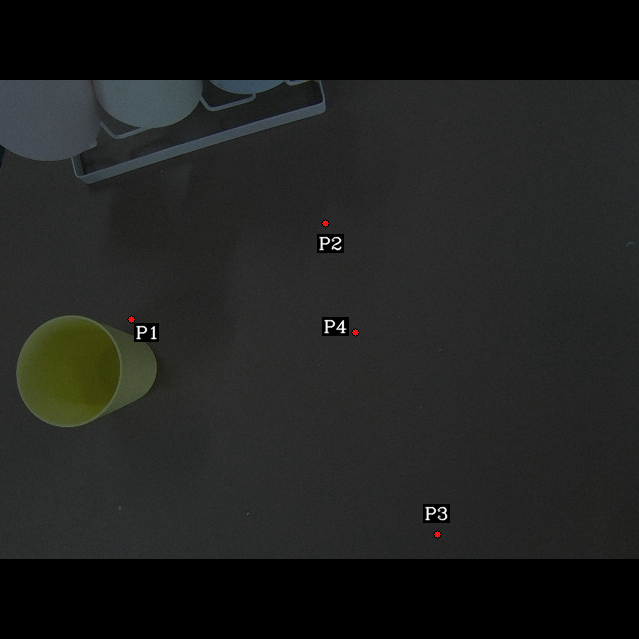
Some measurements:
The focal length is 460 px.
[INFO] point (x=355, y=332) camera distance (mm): 386
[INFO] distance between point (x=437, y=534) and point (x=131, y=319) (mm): 309
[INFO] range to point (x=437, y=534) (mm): 367
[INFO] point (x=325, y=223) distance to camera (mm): 396
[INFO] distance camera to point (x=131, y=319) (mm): 400
